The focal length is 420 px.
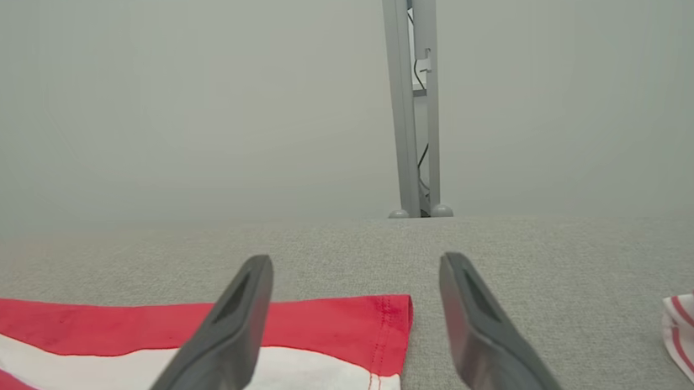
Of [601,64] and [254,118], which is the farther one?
[254,118]

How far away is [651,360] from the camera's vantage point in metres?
0.22

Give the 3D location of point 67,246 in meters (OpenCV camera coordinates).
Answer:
(-0.333, 0.062, 0.489)

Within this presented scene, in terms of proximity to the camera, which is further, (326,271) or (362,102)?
(362,102)

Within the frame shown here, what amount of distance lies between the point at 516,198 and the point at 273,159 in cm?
42.5

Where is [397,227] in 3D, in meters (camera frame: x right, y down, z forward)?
(0.051, 0.033, 0.422)

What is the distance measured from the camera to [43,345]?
0.24m

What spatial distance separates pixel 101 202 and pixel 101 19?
13.41 inches

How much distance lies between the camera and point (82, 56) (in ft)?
2.35

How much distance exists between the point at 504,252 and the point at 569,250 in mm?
51

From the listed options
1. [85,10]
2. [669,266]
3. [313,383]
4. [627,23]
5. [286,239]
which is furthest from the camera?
[85,10]

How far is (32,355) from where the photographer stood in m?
0.22

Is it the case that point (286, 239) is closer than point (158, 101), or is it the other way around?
point (286, 239)

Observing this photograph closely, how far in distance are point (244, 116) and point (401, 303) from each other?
0.54 meters

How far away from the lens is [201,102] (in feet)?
2.36

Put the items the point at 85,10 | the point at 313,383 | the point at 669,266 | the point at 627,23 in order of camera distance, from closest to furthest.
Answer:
the point at 313,383
the point at 669,266
the point at 627,23
the point at 85,10

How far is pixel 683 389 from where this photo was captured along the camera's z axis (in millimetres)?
197

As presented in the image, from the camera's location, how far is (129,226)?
2.750 ft

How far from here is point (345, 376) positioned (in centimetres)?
20.6

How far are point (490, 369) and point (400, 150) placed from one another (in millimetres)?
644

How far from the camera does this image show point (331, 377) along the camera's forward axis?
20.5cm

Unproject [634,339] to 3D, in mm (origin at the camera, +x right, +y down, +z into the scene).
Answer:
(167, 84, 231)

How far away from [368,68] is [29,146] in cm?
66.5
